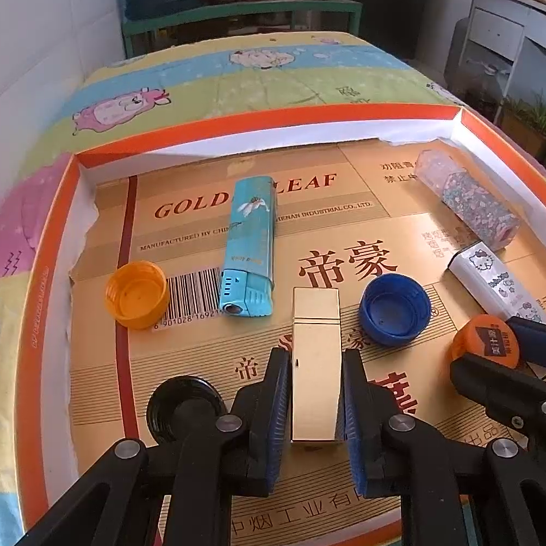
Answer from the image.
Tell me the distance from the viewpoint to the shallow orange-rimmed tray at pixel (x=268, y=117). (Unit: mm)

Close to 205 mm.

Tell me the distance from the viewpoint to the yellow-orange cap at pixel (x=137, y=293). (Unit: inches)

Somewhere near 5.3 in.

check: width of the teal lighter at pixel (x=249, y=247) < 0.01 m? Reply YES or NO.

NO

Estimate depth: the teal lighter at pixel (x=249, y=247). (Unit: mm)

It's 149 mm away.

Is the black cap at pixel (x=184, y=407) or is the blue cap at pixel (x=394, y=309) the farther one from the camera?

Probably the blue cap.

